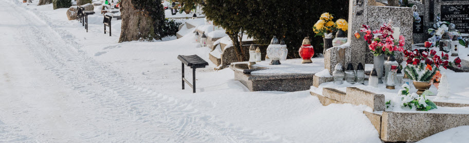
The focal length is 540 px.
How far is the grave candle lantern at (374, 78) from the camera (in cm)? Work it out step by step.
Edge pixels: (374, 68), (373, 87)
Real span ≈ 26.2 cm
Apparent span = sqrt((374 - 373)^2 + (87 - 68)^2) = 19 px
Distance = focal length * real span / apparent span = 540 * 26.2 / 19 = 744.6 cm
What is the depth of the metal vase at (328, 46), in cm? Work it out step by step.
Edge pixels: (323, 38), (323, 54)
Real span ≈ 28.8 cm
Apparent span = 54 - 38 = 16 px
Distance = focal length * real span / apparent span = 540 * 28.8 / 16 = 972.0 cm
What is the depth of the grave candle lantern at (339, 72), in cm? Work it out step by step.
Edge pixels: (336, 64), (341, 84)
Real span ≈ 30.5 cm
Apparent span = sqrt((341 - 336)^2 + (84 - 64)^2) = 21 px
Distance = focal length * real span / apparent span = 540 * 30.5 / 21 = 784.3 cm
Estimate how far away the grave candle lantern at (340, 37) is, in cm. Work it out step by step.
Edge pixels: (339, 29), (339, 45)
Real span ≈ 27.2 cm
Apparent span = 45 - 29 = 16 px
Distance = focal length * real span / apparent span = 540 * 27.2 / 16 = 918.0 cm
